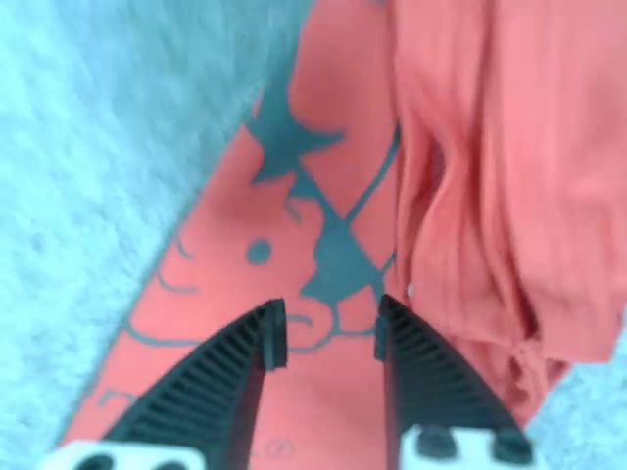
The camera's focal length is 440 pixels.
pixel x=552, y=314 camera range: 15 cm
pixel x=264, y=213 or pixel x=469, y=407 farther away: Pixel x=264, y=213
pixel x=200, y=245 camera distance: 16 cm
distant one of pixel x=439, y=225, pixel x=161, y=323: Pixel x=161, y=323
pixel x=439, y=225 → pixel x=161, y=323 length: 11 cm
camera-to-pixel x=482, y=256 distance: 15 cm
Euclidean distance pixel x=482, y=256 to pixel x=552, y=314: 3 cm
